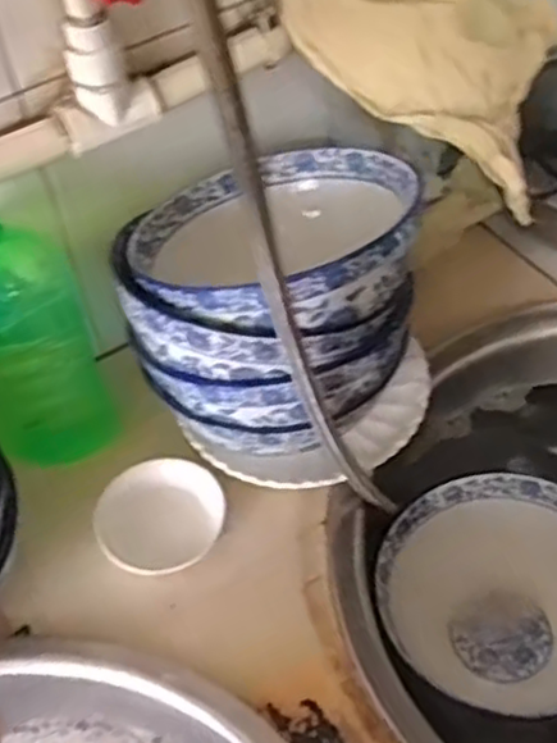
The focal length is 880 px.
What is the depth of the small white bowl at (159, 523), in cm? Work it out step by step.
Opposite edges: (92, 516), (225, 516)
Real span ≈ 9.8 cm
Span in pixels = 225 − 92 = 133 px
Distance from the camera = focal length × real span ÷ span in pixels = 880 × 9.8 ÷ 133 = 64.8 cm
